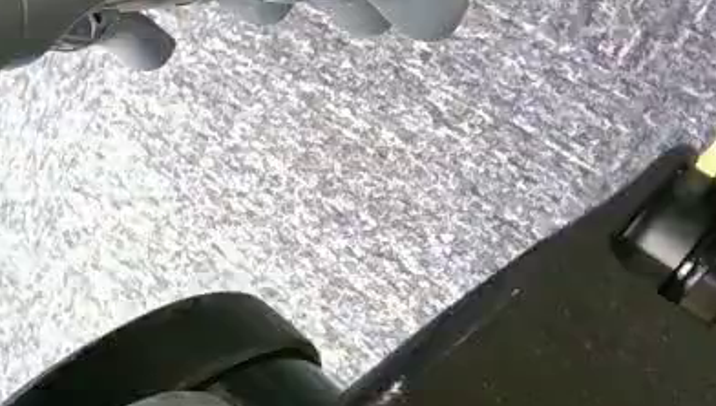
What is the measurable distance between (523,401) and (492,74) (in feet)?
1.670

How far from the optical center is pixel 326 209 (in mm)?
691

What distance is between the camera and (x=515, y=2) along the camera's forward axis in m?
0.606

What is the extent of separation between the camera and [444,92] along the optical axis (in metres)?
0.635

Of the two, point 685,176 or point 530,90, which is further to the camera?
point 530,90

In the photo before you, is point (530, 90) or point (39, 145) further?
point (39, 145)

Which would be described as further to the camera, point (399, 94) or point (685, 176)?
point (399, 94)

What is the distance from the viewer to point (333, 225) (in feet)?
2.256

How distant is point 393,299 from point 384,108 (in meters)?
0.159

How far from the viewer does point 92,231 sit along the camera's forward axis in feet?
2.734

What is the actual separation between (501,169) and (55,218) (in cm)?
51.8

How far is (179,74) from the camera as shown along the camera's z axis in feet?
2.502

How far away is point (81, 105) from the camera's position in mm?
835

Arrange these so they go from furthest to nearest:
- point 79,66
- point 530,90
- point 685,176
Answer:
point 79,66 > point 530,90 > point 685,176

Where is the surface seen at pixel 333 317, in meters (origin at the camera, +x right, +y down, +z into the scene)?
(-0.024, 0.101, 0.692)

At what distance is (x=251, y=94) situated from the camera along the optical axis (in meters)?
0.722

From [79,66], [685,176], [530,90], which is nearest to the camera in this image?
[685,176]

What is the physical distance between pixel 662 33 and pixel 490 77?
12.2cm

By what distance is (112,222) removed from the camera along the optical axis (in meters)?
0.818

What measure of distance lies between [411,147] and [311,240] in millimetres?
126

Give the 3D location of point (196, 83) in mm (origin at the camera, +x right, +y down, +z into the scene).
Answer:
(-159, -116, 752)

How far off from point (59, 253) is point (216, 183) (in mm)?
246

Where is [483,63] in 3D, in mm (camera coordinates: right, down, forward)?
(94, -108, 620)
